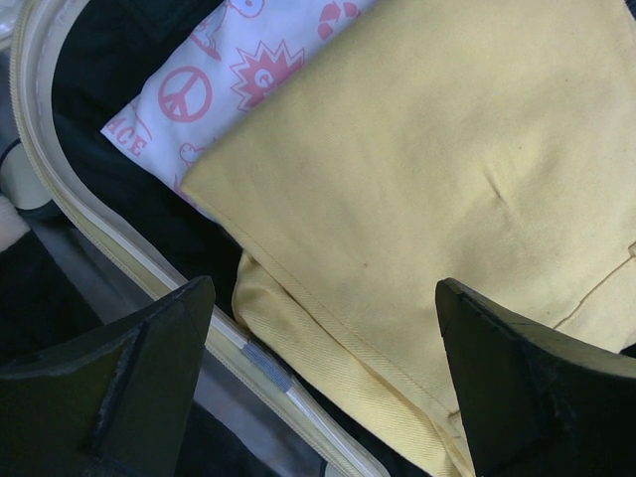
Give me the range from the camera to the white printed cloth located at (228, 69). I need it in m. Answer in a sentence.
The estimated depth of the white printed cloth located at (228, 69) from the camera is 0.213 m.
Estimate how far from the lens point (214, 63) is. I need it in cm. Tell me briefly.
The range from the camera to point (214, 63) is 21.2 cm.
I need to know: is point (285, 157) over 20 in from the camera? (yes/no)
No
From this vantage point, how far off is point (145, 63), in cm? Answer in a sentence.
Relative to the camera, point (145, 63) sits at a depth of 22.7 cm.
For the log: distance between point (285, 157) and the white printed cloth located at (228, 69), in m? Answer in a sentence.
The 3D distance between point (285, 157) and the white printed cloth located at (228, 69) comes to 0.063 m.
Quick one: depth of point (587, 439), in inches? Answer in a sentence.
In this image, the depth of point (587, 439) is roughly 2.5 in.
